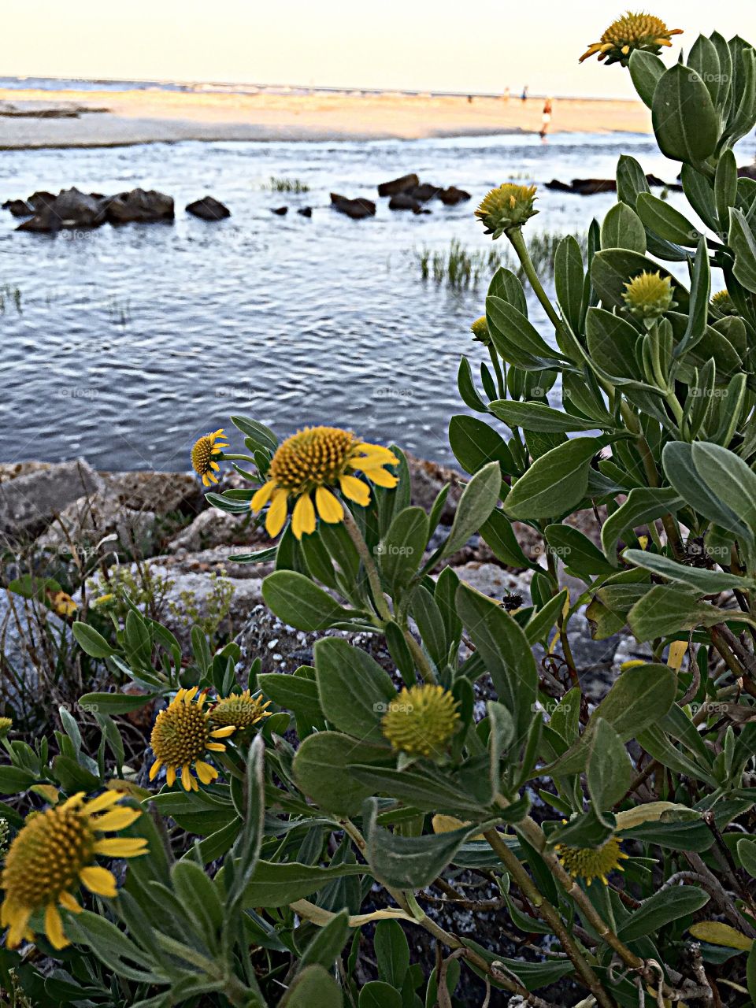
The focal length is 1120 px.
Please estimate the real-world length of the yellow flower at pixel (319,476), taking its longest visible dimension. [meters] 0.052 m.
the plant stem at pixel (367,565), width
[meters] 0.004 m.
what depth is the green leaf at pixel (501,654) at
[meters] 0.386 m.
